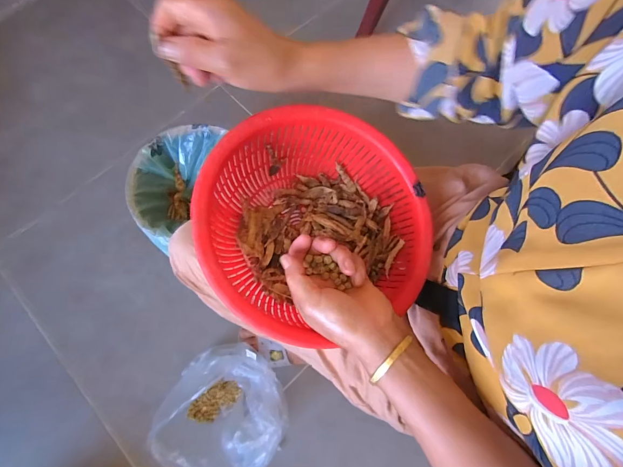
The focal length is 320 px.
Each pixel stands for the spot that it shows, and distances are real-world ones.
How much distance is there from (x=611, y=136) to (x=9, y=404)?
1.234 metres

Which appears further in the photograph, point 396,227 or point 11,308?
point 11,308

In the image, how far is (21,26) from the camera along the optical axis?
1.078 metres

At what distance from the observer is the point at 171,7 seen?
0.832 ft

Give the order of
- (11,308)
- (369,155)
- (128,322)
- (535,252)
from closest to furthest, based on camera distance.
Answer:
(535,252), (369,155), (128,322), (11,308)

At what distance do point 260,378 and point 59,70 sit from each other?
1137mm

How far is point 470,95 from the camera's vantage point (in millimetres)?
317

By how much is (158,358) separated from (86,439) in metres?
0.380

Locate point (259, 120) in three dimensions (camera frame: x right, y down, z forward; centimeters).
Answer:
(-5.5, -11.9, 33.5)

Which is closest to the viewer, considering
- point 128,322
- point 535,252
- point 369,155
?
point 535,252

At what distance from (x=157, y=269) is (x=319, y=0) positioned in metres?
1.024

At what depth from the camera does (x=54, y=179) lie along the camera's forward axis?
90.6 cm

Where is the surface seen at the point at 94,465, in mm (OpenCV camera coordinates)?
(-560, 602, 826)

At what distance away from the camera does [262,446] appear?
21.17 inches

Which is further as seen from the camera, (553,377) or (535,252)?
(535,252)

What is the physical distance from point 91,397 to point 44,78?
3.092 feet

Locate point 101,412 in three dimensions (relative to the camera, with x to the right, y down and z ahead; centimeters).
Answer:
(-46.5, 39.7, 70.7)

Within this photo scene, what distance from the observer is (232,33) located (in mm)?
255

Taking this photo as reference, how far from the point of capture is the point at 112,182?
901mm

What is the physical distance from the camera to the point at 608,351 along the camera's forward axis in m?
0.157

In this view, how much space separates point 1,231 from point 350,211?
96.7cm

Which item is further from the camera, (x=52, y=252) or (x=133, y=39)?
(x=133, y=39)

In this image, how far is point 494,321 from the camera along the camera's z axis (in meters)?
0.227
